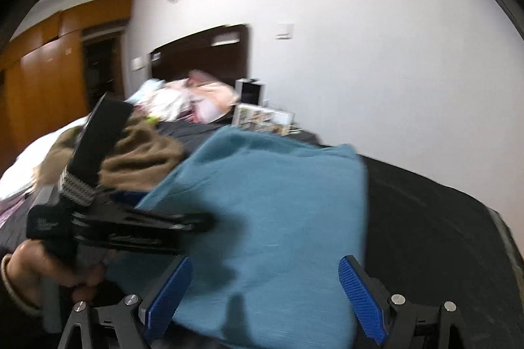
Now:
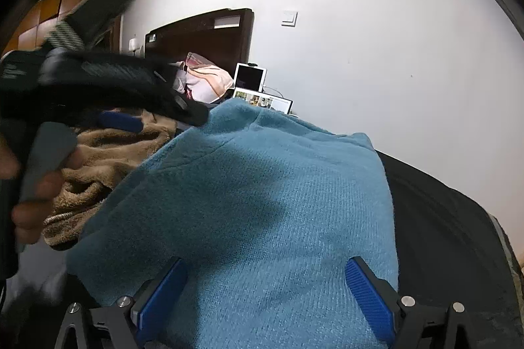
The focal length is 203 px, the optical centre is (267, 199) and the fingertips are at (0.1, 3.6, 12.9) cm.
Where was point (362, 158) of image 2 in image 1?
[342, 170]
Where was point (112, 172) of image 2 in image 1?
[130, 194]
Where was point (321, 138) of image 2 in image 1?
[306, 154]
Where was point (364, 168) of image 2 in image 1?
[343, 178]
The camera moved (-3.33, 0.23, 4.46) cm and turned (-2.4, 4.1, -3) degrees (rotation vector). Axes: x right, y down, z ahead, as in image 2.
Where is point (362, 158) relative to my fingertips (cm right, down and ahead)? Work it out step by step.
In image 1: (342, 170)
Lens distortion: too large to triangulate
Depth by eye ≈ 21.0 cm
Right of the camera ≈ 10.8 cm
Down from the camera ≈ -4.6 cm
Offset = (right, down, depth) − fingertips = (10.8, -4.6, 21.0) − (0.1, 3.6, 12.9) = (10.7, -8.2, 8.1) cm
If I closed now, would that point be between the fingertips? no
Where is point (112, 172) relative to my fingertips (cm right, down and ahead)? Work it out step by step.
In image 1: (130, 194)
Lens distortion: too large to triangulate
Depth by eye ≈ 17.7 cm
Right of the camera ≈ -17.3 cm
Down from the camera ≈ -3.1 cm
Offset = (right, down, depth) − fingertips = (-17.3, -3.1, 17.7) − (0.1, 3.6, 12.9) = (-17.4, -6.7, 4.8) cm
If I closed now, would that point be between the fingertips? no
